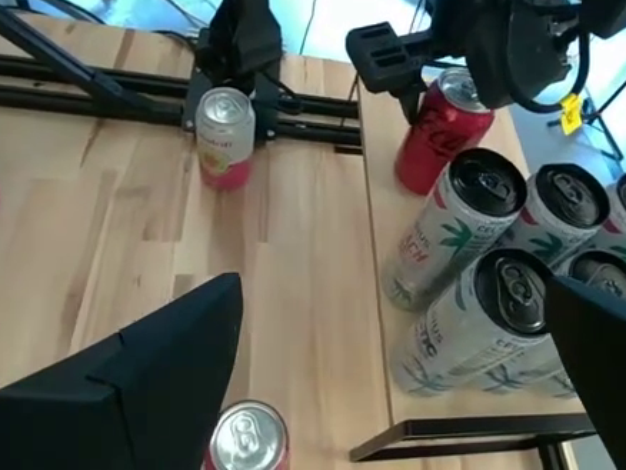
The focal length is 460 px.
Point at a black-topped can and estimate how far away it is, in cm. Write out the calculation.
Position in the image: (563, 213)
Opposite edges: (528, 200), (595, 231)
Span in the image = √((595 − 528)² + (231 − 200)²) = 74 px
Real span ≈ 4.7 cm
Distance = focal length × real span ÷ span in the image = 460 × 4.7 ÷ 74 = 29.2 cm
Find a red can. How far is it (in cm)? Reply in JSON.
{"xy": [453, 125], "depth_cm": 38.3}
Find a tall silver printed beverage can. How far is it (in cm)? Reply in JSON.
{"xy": [478, 196], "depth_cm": 29.2}
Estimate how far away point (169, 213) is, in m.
0.560
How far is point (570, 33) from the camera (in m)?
0.302
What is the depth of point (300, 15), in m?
2.240
